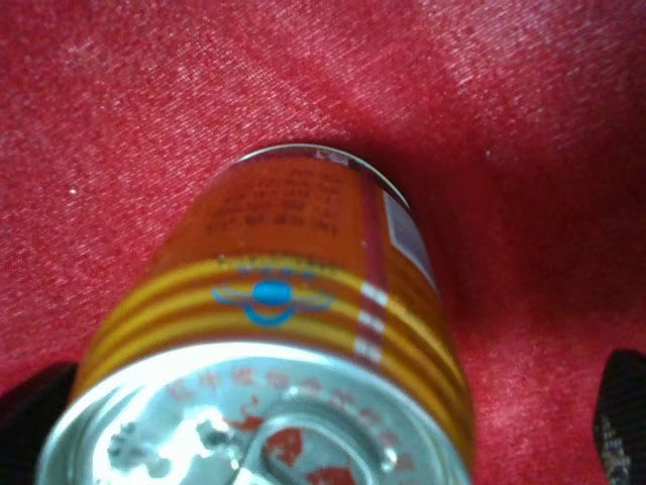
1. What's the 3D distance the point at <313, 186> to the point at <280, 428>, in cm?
5.0 cm
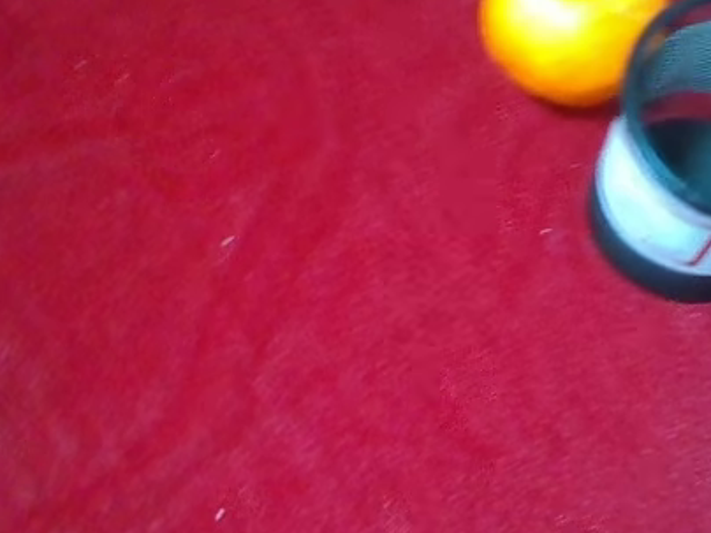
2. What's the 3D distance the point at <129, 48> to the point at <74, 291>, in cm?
11.3 cm
